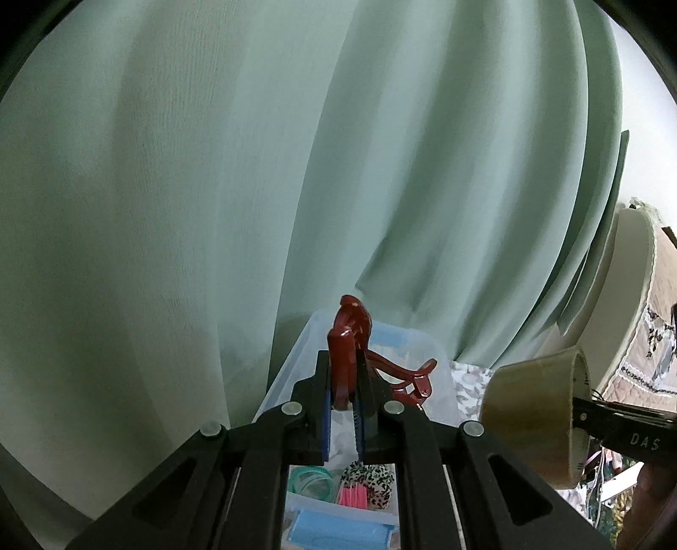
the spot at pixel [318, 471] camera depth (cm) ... 30
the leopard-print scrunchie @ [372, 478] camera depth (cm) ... 28
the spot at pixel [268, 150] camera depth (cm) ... 23
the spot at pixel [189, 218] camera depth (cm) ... 18
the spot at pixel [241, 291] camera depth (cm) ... 29
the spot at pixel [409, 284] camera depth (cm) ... 53
